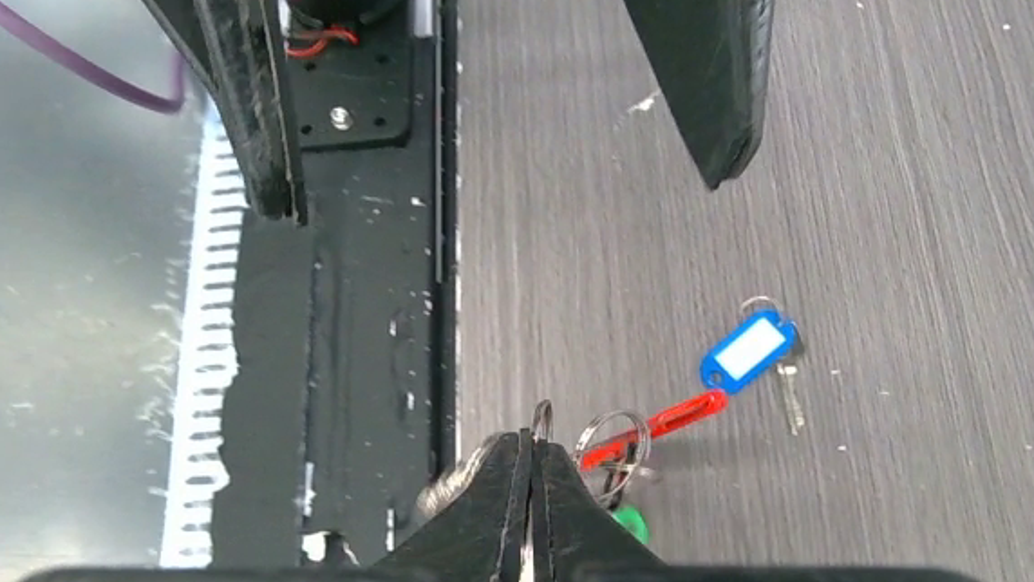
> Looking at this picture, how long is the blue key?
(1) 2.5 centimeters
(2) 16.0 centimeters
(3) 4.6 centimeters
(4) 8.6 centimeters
3
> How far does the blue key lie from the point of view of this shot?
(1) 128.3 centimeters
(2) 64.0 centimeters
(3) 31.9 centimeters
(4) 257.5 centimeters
3
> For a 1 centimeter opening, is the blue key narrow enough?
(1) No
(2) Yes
1
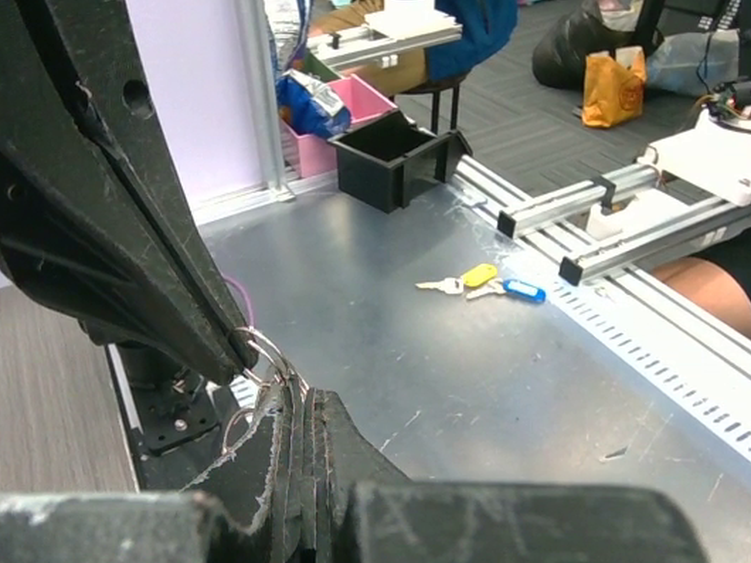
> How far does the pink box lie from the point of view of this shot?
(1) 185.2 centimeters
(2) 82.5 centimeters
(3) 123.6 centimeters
2
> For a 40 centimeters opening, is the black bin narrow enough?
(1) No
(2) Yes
2
